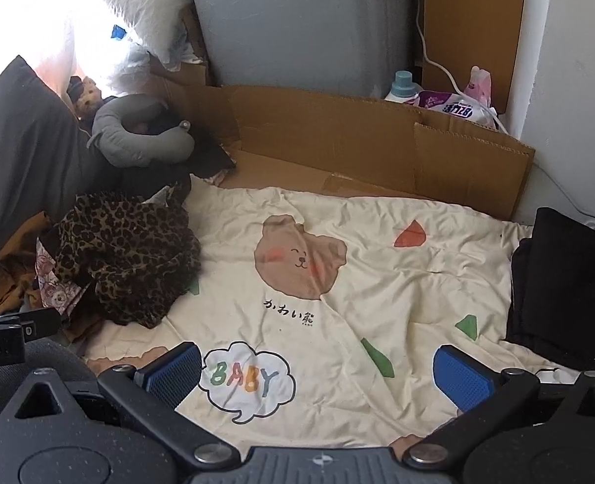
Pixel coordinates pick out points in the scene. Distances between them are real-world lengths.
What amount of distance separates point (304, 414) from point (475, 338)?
31.7 centimetres

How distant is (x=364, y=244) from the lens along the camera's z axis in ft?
2.39

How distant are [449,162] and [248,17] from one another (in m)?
0.56

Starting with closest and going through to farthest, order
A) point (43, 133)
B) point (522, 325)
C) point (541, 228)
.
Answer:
point (522, 325) < point (541, 228) < point (43, 133)

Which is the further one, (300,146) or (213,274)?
(300,146)

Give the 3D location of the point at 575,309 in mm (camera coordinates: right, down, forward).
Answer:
(497, 117, 513)

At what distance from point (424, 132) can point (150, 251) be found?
596mm

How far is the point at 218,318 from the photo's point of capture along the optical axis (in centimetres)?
68.8

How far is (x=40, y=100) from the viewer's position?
2.324 feet

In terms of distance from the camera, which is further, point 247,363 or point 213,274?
point 213,274

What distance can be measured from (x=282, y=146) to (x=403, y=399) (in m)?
0.70

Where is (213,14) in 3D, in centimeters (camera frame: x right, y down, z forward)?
(-21.7, -56.2, 76.7)

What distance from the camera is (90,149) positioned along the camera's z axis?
2.724ft

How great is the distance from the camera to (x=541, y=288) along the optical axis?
0.55 m

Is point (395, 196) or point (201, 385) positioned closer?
point (201, 385)

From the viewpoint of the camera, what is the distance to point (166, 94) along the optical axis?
0.97 metres

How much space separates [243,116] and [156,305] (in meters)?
0.55

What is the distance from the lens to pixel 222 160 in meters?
0.99

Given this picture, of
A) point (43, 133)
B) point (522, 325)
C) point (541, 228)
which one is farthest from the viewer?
point (43, 133)

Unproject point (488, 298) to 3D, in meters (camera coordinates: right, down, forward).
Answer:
(0.345, 0.101, 0.597)

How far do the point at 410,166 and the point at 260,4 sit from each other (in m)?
0.50

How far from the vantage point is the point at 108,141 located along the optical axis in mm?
813

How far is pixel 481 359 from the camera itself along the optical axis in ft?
1.72
